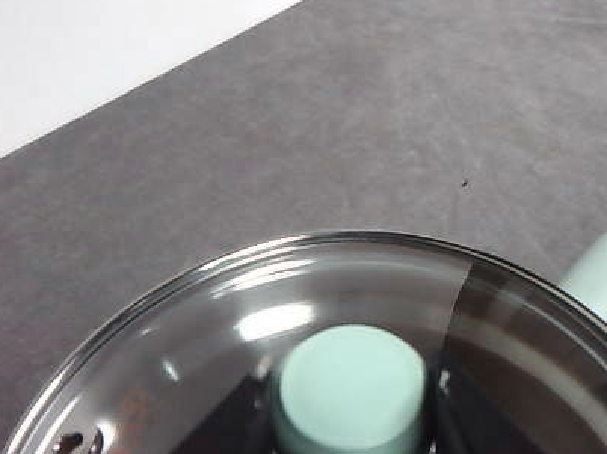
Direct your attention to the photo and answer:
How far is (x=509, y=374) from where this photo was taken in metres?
0.18

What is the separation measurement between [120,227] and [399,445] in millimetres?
365

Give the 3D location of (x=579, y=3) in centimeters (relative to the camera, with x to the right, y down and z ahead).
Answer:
(27.5, -22.4, 66.8)

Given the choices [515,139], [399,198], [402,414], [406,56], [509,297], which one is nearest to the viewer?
[402,414]

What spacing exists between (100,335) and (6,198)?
0.33m

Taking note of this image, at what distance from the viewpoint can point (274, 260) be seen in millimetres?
207

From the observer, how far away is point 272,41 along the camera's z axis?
0.64 meters

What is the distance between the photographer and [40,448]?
16.6 centimetres

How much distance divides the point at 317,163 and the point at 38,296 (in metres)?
0.20

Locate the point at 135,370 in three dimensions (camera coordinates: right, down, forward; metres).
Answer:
(-0.044, 0.038, 0.184)

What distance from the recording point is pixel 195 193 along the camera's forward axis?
0.47m

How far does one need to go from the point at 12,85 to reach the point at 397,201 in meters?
0.28

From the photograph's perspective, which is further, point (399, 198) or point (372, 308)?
point (399, 198)

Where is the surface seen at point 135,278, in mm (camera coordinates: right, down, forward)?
(-99, 30, 415)

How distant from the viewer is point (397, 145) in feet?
1.65

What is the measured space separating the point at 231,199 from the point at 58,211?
0.11 metres

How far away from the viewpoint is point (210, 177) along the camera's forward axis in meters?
0.49

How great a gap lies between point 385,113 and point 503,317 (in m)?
0.36

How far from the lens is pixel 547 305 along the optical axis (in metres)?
0.19

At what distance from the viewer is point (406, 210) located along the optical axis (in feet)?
1.47

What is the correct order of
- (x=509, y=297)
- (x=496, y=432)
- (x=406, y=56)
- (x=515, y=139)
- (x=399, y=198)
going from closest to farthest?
1. (x=496, y=432)
2. (x=509, y=297)
3. (x=399, y=198)
4. (x=515, y=139)
5. (x=406, y=56)

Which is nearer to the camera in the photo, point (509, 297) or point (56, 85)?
point (509, 297)

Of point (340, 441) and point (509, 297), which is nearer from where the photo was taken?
point (340, 441)
